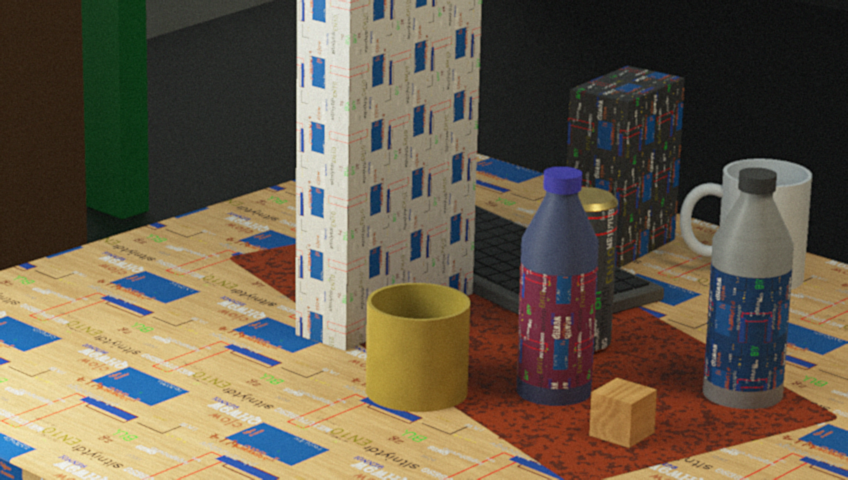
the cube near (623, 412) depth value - 2.01 metres
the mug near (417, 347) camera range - 2.05 metres
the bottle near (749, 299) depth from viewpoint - 2.06 metres
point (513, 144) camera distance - 4.95 metres
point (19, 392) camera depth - 2.09 metres
